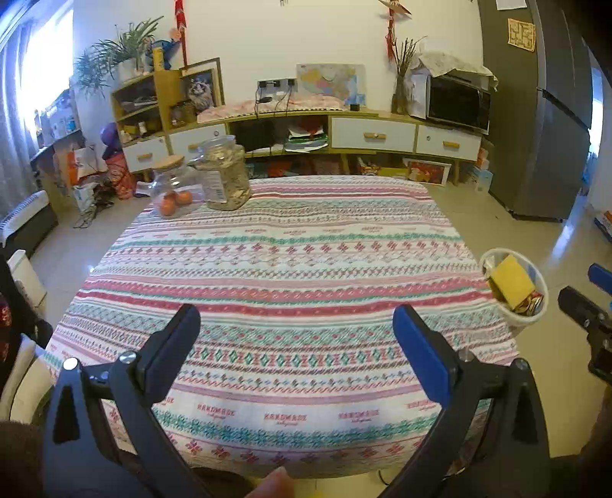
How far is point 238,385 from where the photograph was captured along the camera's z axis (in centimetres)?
20.6

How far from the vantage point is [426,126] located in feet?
3.35

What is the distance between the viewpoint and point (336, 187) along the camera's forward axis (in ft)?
1.79

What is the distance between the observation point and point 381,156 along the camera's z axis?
1.21m

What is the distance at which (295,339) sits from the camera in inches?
9.96

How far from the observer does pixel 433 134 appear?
3.417 feet

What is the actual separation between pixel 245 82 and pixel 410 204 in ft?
4.11

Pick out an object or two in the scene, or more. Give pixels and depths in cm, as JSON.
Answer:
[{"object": "striped worktop", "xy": [291, 245], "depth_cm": 39.0}]

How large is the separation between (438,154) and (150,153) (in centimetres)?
171.2

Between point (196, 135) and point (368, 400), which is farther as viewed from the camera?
point (196, 135)

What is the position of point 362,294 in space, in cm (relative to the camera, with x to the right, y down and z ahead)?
(8.8, 7.1, 29.7)

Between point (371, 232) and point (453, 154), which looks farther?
point (453, 154)

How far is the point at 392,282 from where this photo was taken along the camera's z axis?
31.1 centimetres

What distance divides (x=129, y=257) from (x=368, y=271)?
0.44 meters

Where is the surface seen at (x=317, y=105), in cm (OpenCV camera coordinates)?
(11.3, -70.0, 106.8)

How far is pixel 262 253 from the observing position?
1.222 ft

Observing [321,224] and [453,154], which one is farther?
[453,154]

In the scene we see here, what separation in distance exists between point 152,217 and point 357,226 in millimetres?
478
